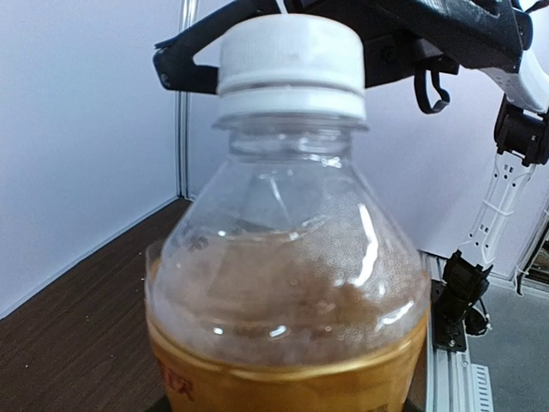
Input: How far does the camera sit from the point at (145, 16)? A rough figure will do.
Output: Looks like 53 cm.
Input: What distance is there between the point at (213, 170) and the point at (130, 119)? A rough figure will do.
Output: Straight line: 29 cm.
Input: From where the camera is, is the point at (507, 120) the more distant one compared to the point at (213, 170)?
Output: No
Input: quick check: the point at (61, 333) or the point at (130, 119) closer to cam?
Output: Should be the point at (61, 333).
